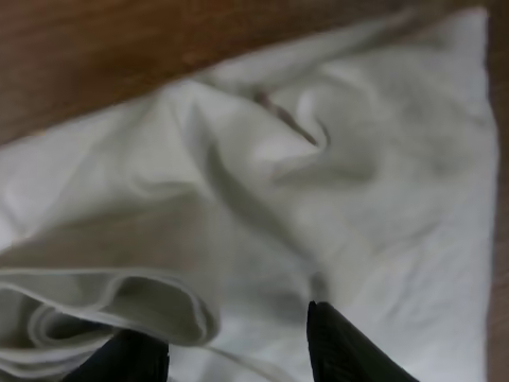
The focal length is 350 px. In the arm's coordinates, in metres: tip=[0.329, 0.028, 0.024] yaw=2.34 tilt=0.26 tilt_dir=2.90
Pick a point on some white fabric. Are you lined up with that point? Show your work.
White fabric: pixel (278, 186)
Spot straight below the gripper: (227, 265)
Error right in the image ≈ 0.018 m
Error up in the image ≈ 0.027 m
Image right, in the arm's axes = (cos(yaw), sin(yaw)) = (cos(2.34), sin(2.34)) = (-0.696, 0.718)
Image up, in the arm's axes = (-sin(yaw), cos(yaw)) = (-0.718, -0.696)
Move = error right × image right + error up × image up = 0.018 × (-0.696, 0.718) + 0.027 × (-0.718, -0.696) = (-0.032, -0.006) m
Goal = tip + move = (0.329, 0.028) + (-0.032, -0.006) = (0.297, 0.022) m
Length of the move = √((-0.032)² + (-0.006)²) = 0.033 m
Lined up (within 0.02 m)? 0.033 ≥ 0.02, so no
